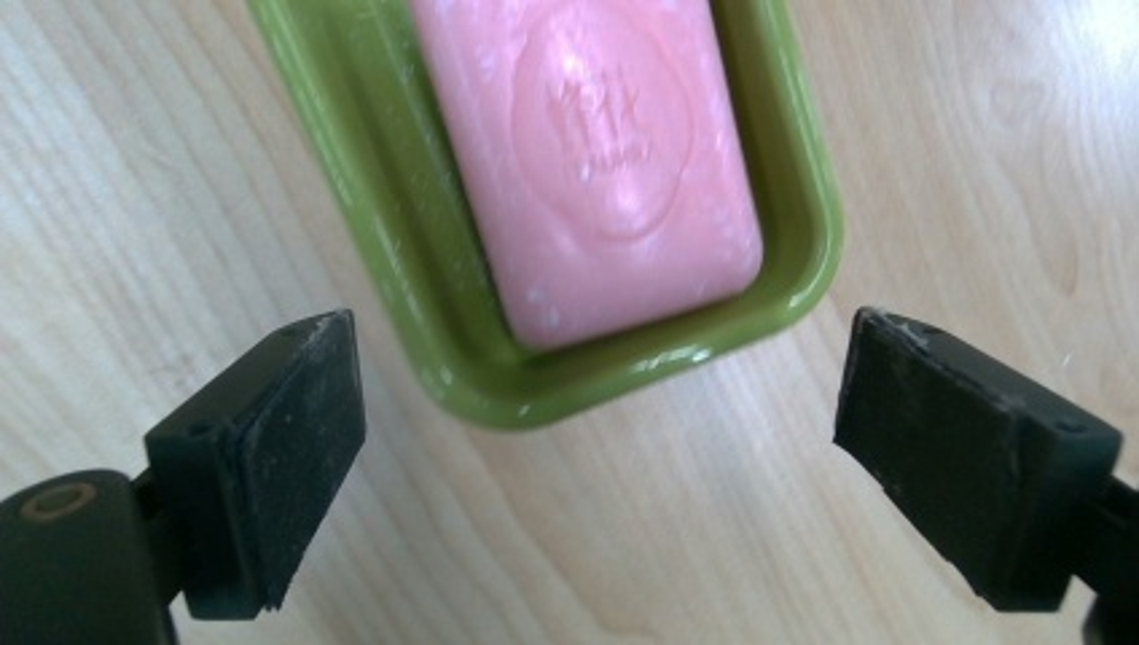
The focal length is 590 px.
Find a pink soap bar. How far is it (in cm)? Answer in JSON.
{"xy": [578, 81], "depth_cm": 10.0}
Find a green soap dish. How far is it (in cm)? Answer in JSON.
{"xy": [342, 41], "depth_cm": 10.8}
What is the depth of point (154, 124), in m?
0.131
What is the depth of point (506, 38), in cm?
9.8
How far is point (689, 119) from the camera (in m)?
0.103
